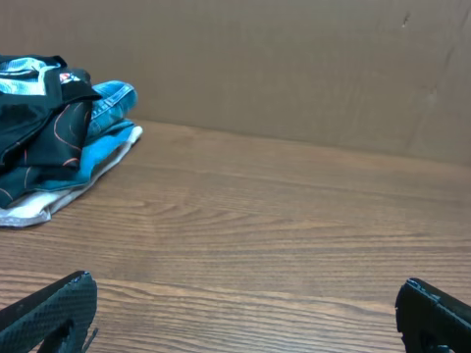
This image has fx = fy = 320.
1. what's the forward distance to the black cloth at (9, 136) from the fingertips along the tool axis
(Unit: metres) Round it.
0.23 m
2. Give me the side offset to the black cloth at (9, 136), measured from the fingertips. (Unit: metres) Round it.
0.24 m left
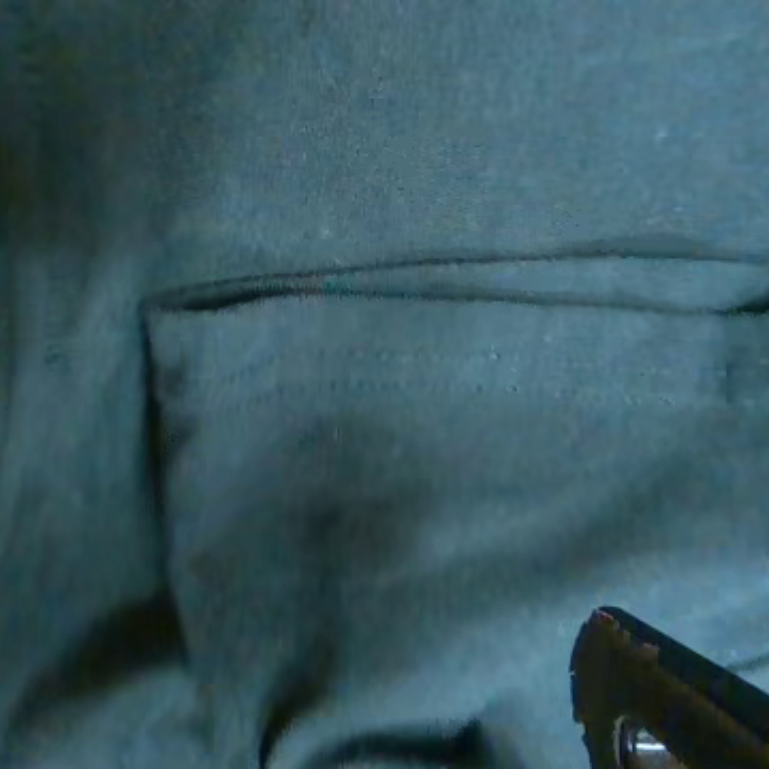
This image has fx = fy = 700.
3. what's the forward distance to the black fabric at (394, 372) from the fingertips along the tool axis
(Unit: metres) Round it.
0.06 m
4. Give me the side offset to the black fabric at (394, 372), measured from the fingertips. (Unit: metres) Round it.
0.02 m right
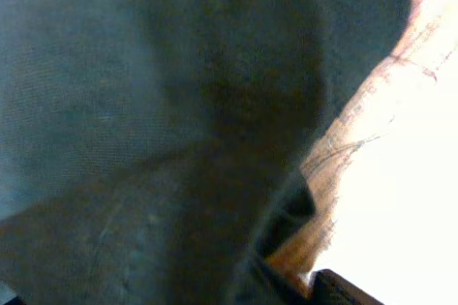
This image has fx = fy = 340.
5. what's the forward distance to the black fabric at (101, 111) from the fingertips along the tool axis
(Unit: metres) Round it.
0.02 m
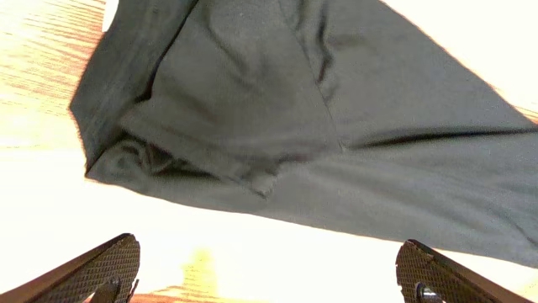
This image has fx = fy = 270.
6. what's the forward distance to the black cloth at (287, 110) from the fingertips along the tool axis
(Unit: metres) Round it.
0.18 m
